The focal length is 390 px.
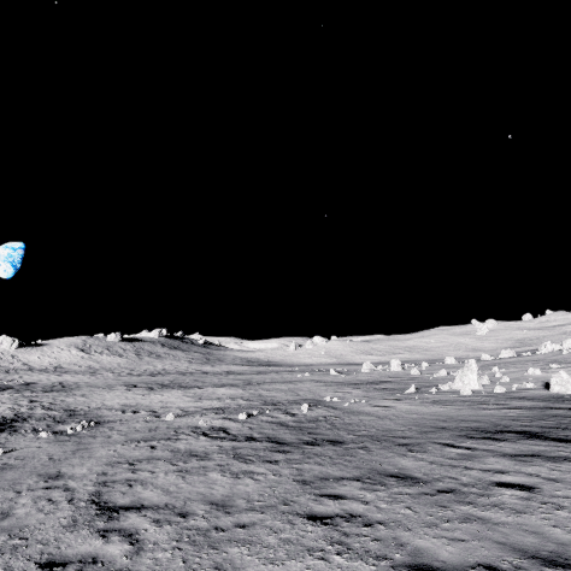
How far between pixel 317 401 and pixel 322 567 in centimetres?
1812

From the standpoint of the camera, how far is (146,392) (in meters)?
32.6

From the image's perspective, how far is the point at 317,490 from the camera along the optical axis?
26.7 feet

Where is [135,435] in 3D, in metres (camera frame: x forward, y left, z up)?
(15.83, 6.07, -6.20)

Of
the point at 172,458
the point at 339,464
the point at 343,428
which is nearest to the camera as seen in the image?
the point at 339,464

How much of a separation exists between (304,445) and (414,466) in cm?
398

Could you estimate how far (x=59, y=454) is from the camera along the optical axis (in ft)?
44.2

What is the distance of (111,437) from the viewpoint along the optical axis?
15.7m

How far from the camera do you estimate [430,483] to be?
8210 mm

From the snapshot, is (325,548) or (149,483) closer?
(325,548)

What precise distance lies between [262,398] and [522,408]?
1534 centimetres

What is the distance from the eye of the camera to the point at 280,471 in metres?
9.69

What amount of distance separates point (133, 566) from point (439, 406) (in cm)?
1689

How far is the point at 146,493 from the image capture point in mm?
8645

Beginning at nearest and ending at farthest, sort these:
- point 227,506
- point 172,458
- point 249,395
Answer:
point 227,506 → point 172,458 → point 249,395

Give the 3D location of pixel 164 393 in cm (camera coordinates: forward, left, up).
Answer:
(3144, 973, -892)

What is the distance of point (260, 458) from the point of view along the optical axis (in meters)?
11.1

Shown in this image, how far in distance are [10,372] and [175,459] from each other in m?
56.8

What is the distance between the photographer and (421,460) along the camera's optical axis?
9.95 metres

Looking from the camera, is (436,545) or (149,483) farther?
(149,483)

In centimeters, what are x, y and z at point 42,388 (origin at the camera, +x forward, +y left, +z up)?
(3762, 2320, -1012)

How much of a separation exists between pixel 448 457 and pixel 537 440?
3.55m

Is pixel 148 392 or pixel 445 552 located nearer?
pixel 445 552
